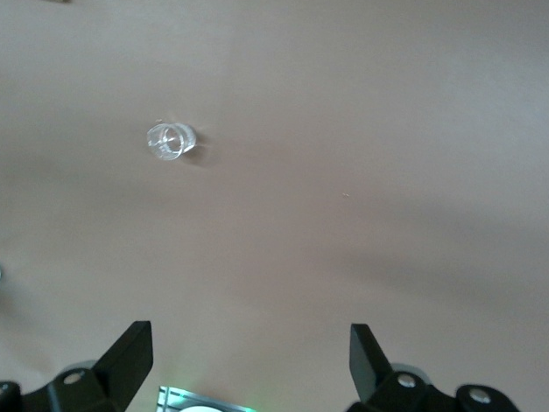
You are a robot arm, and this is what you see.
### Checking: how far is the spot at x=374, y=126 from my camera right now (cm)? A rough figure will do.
48 centimetres

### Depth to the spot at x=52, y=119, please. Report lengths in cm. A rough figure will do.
52 centimetres

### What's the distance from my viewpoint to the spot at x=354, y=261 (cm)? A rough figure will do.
54 centimetres

